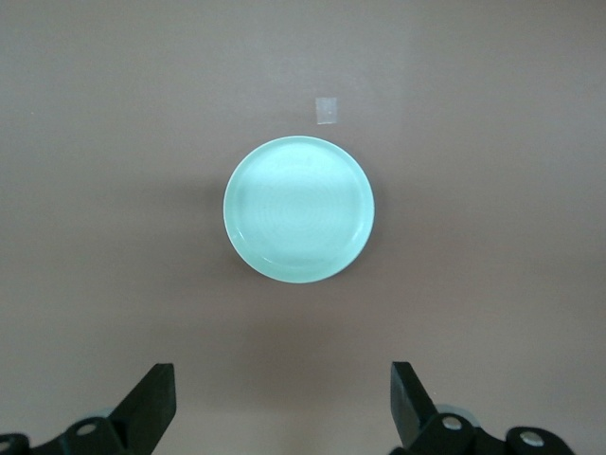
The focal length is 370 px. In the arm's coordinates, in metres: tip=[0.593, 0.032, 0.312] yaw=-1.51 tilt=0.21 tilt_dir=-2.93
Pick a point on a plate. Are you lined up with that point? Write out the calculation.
Plate: pixel (299, 203)
Spot straight below the gripper: (289, 208)
Offset right in the picture ≈ 0.013 m
Offset up in the picture ≈ 0.007 m
Picture right, in the arm's axes = (cos(yaw), sin(yaw)) = (cos(-1.51), sin(-1.51)) = (0.061, -0.998)
Picture up, in the arm's axes = (-sin(yaw), cos(yaw)) = (0.998, 0.061)
Move = offset right × picture right + offset up × picture up = 0.013 × (0.061, -0.998) + 0.007 × (0.998, 0.061) = (0.008, -0.013) m
Target = tip + move = (0.593, 0.032) + (0.008, -0.013) = (0.601, 0.019) m
Length of the move = √(0.008² + (-0.013)²) = 0.015 m
Lined up (within 0.02 m)? 0.015 < 0.02, so yes
